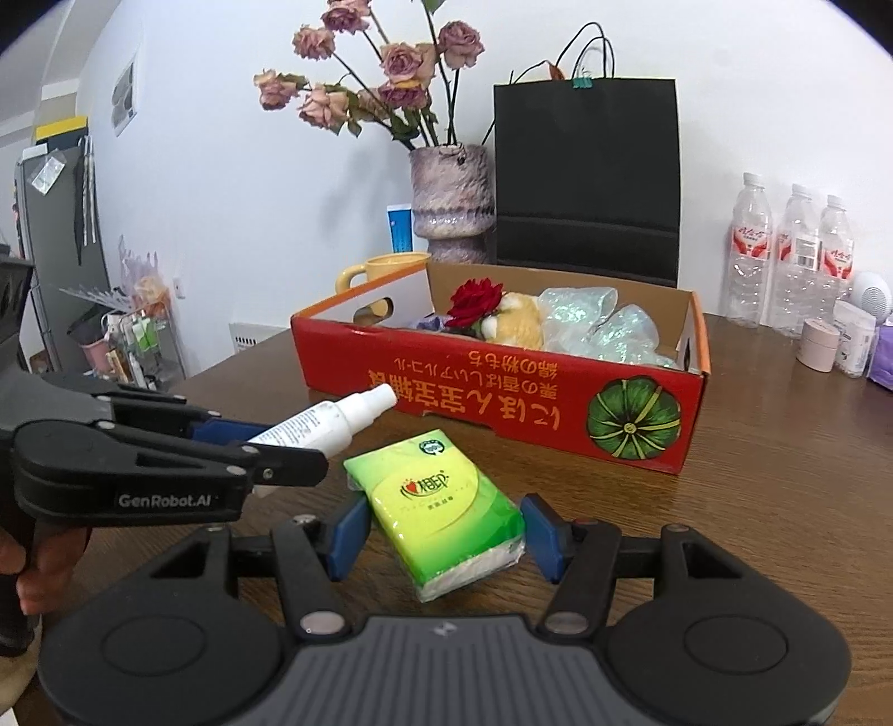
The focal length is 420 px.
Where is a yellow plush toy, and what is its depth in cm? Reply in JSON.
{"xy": [516, 324], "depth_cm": 34.5}
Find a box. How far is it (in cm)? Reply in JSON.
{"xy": [612, 412], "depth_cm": 23.5}
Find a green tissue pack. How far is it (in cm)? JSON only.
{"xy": [454, 530], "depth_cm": 13.0}
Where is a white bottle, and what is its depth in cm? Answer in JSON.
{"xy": [752, 218], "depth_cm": 41.2}
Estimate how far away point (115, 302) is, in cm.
134.7
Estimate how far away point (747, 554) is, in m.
0.170
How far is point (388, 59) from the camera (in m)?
0.401
